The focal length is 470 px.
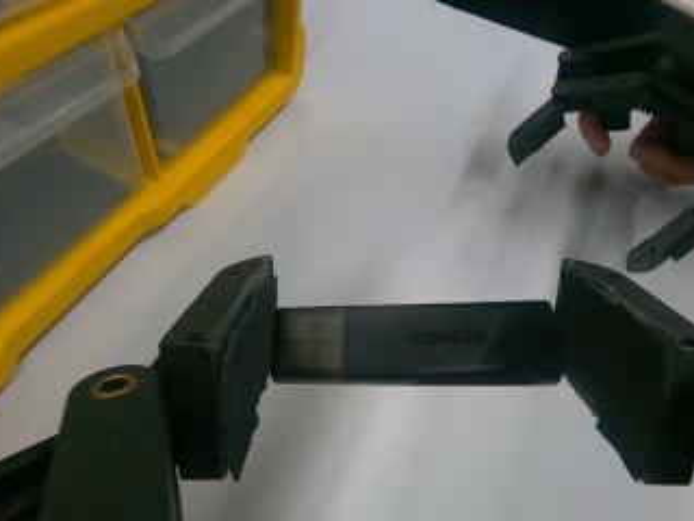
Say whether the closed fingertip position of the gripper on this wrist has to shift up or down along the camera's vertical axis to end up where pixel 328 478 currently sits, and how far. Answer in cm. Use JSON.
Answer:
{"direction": "down", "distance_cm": 8.5}

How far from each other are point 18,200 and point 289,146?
169 mm

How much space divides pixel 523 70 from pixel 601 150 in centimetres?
15.4

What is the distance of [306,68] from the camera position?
369 mm

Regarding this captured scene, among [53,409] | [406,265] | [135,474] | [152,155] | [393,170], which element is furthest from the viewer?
[393,170]

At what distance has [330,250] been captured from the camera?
27.0 cm

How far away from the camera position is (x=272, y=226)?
275 mm

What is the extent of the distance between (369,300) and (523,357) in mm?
167

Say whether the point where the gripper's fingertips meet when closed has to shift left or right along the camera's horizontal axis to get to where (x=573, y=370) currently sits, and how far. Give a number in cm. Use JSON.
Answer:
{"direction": "right", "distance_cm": 2.6}

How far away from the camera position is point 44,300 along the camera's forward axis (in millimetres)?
202

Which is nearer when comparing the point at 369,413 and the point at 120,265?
the point at 369,413

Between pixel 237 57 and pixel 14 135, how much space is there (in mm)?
143

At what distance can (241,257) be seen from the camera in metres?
0.259

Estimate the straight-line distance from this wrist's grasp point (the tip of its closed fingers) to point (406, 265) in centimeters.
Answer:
15.8

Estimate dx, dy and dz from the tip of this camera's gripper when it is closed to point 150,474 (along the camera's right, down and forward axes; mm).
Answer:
(-37, 15, -62)

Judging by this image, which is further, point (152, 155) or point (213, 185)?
point (213, 185)

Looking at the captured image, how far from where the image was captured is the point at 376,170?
314 mm

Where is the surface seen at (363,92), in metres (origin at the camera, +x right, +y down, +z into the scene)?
(0.013, -0.129, 0.361)

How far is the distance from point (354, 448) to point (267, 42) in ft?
0.785

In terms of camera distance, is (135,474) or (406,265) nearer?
(135,474)

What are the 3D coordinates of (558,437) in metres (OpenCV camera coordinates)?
(0.102, 0.085, 0.221)

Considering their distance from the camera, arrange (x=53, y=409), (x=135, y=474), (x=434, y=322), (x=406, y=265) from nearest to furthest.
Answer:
(x=135, y=474) < (x=434, y=322) < (x=53, y=409) < (x=406, y=265)

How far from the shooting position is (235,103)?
0.286 m

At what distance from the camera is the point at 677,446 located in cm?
6.5

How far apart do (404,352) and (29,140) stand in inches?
5.72

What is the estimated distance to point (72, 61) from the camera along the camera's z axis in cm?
16.6

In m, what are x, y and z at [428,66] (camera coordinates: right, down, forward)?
(0.069, -0.164, 0.393)
